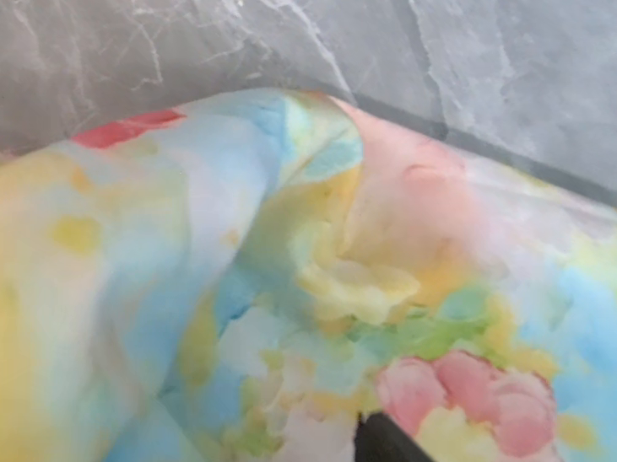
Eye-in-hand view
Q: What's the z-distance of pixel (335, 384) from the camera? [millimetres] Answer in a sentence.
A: The z-distance from the camera to pixel (335, 384) is 153 mm.
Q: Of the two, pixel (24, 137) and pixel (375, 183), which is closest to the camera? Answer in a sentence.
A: Depth-wise, of pixel (24, 137) and pixel (375, 183), the nearer is pixel (24, 137).
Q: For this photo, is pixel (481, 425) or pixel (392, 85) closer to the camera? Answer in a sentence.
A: In the depth comparison of pixel (481, 425) and pixel (392, 85), the closer one is pixel (481, 425).
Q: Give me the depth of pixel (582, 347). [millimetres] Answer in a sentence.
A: Relative to the camera, pixel (582, 347) sits at a depth of 175 mm.
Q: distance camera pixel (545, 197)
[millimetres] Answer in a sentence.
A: The camera sees pixel (545, 197) at a depth of 178 mm.
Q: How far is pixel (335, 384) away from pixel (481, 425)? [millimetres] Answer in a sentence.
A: A straight line from pixel (335, 384) to pixel (481, 425) would be 36 mm long.
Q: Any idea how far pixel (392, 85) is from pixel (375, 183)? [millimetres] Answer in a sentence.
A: The distance separating pixel (392, 85) and pixel (375, 183) is roughly 45 mm.
